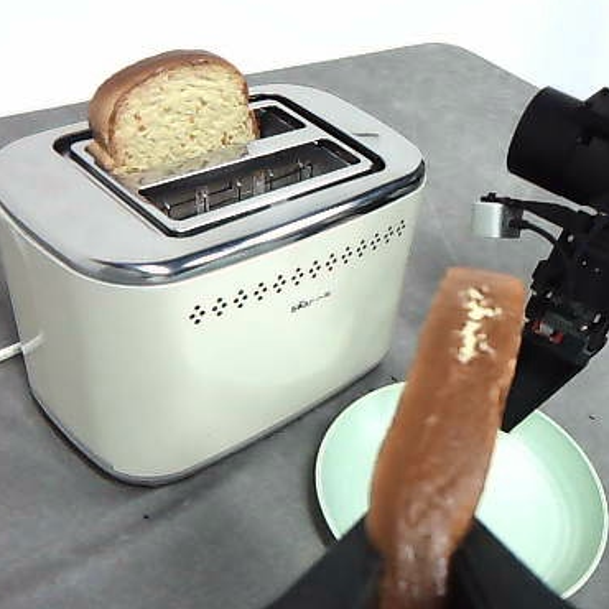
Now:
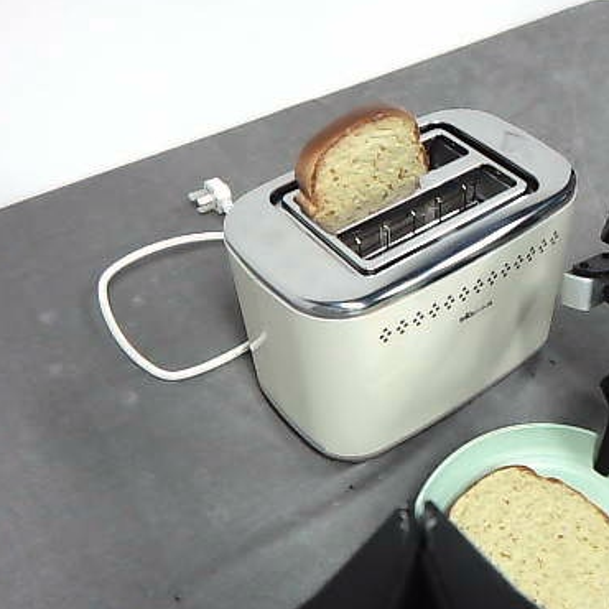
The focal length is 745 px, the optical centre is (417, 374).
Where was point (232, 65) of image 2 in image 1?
[32, 39]
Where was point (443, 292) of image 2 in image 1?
[272, 269]
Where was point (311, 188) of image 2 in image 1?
[109, 134]
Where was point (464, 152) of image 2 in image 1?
[301, 125]
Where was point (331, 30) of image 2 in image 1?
[154, 21]
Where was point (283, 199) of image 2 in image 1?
[72, 149]
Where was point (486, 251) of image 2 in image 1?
[325, 226]
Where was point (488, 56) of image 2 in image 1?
[326, 78]
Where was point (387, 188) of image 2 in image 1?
[207, 153]
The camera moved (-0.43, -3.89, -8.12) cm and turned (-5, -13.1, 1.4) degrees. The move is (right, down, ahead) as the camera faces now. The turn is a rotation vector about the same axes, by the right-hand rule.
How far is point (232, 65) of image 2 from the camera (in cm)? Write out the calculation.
Same point in image 1: (32, 39)
Lens distortion: small
Corrected for the turn = (32, 39) rotated by (5, 13.1, -1.4) degrees = (209, -2)
Disparity in y = -2 - 65 = -67 px
Pixels from centre = -2 - 374 = -376 px
Depth = (focal length * move down - pixels from centre * move ahead) / disparity = (745 * (-3.89) - (-376) * (-8.12)) / (-67) = (-2898.05 - 3053.12) / (-67) = -5951.17 / (-67) = 88.8 cm
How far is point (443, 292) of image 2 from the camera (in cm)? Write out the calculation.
Same point in image 1: (272, 269)
Lens distortion: small
Corrected for the turn = (272, 269) rotated by (5, 13.1, -1.4) degrees = (440, 206)
Disparity in y = 206 - 292 = -86 px
Pixels from centre = 206 - 374 = -168 px
Depth = (focal length * move down - pixels from centre * move ahead) / disparity = (745 * (-3.89) - (-168) * (-8.12)) / (-86) = (-2898.05 - 1364.16) / (-86) = -4262.21 / (-86) = 49.6 cm
